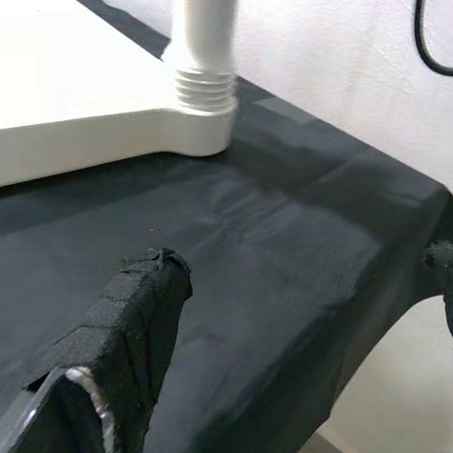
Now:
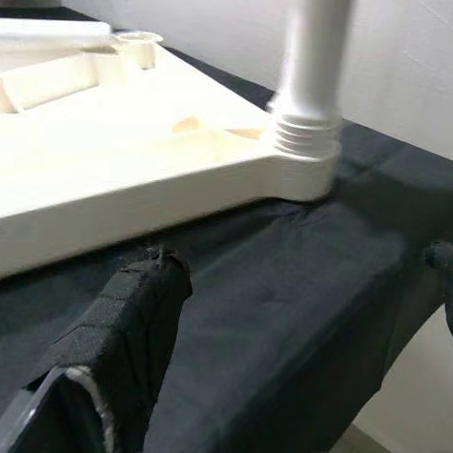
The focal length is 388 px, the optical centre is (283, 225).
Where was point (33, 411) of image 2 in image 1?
on the gripper
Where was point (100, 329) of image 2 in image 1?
on the gripper
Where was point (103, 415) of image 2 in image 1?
on the gripper
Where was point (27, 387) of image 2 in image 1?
on the gripper
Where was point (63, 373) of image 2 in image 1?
on the gripper
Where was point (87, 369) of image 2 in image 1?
on the gripper
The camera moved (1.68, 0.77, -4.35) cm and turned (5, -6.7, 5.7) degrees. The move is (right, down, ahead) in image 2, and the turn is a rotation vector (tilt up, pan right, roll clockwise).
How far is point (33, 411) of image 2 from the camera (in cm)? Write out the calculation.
Same point in image 1: it moves with the camera, so can't triangulate
Depth by eye ≈ 5.4 cm
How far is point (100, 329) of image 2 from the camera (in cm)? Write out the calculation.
Same point in image 1: it moves with the camera, so can't triangulate
Depth by eye ≈ 6.5 cm
